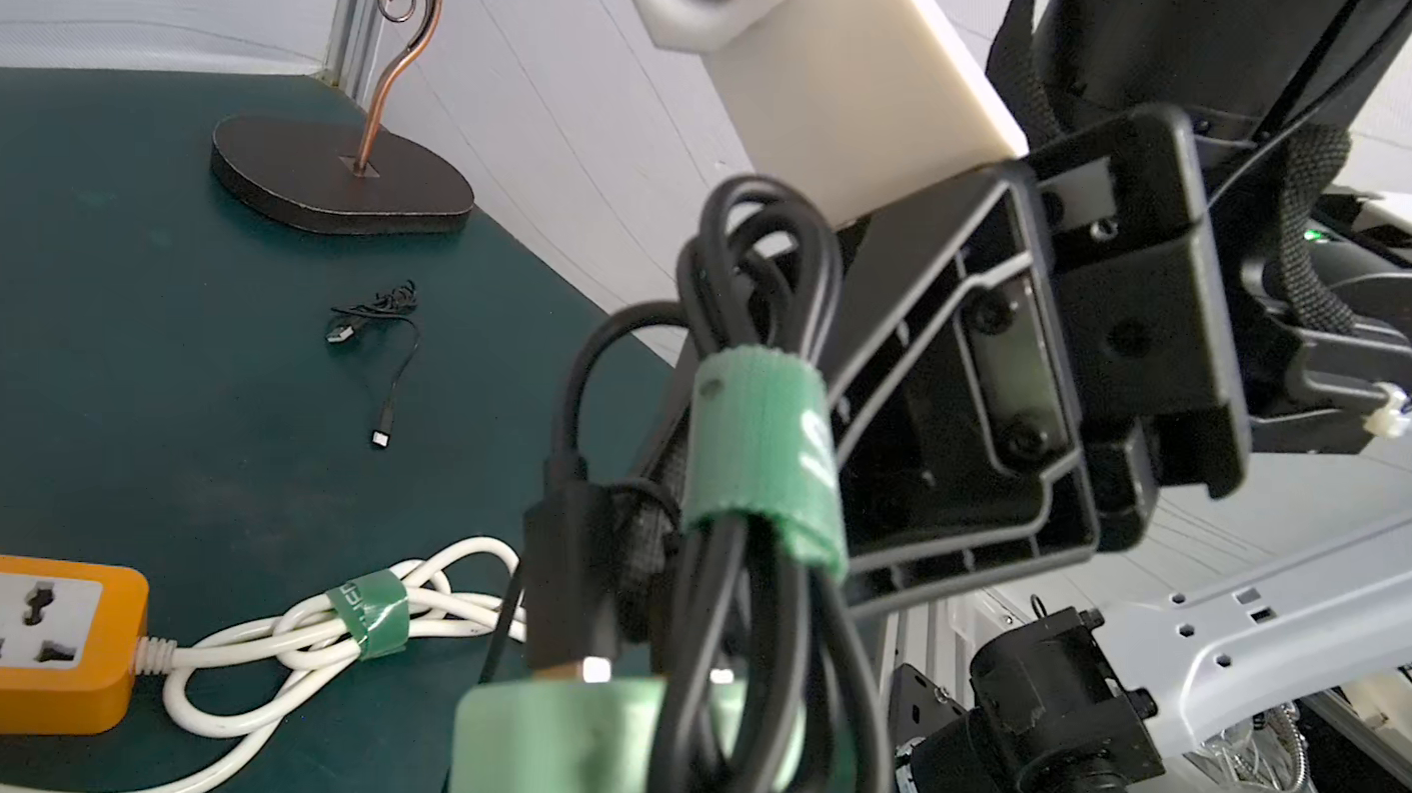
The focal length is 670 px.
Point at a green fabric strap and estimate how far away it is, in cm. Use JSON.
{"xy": [763, 440], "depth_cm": 7.4}
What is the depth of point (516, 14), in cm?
63.6
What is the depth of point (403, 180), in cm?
57.7
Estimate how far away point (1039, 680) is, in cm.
35.3
